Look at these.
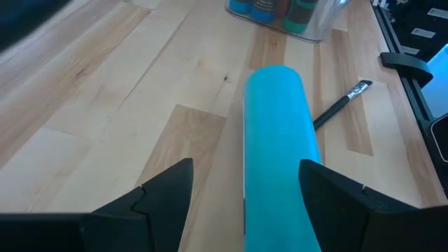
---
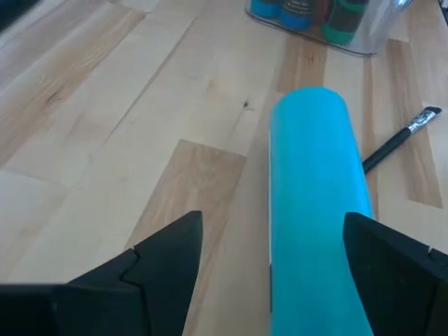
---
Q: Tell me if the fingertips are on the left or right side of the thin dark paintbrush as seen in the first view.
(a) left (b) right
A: a
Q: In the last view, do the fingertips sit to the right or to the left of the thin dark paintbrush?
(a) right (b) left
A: b
